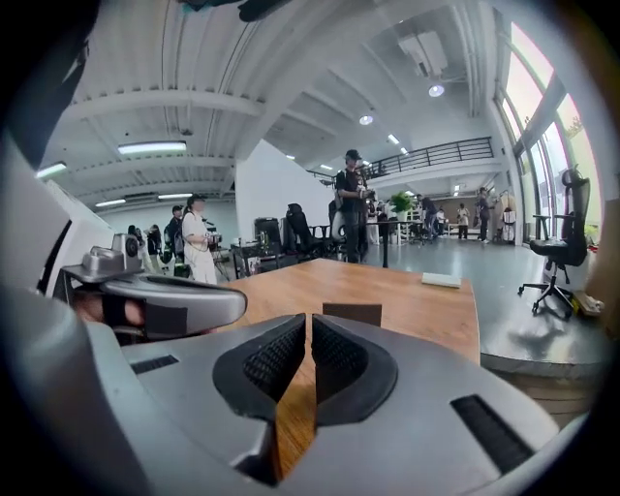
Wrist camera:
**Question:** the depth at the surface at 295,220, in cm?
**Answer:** 221.0 centimeters

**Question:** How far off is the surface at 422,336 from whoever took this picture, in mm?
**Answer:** 266 millimeters

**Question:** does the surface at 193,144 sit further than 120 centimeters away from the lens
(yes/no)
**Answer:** yes

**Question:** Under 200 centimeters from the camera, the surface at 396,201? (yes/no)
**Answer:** yes

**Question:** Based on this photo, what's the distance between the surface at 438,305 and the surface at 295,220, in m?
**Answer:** 2.035 meters

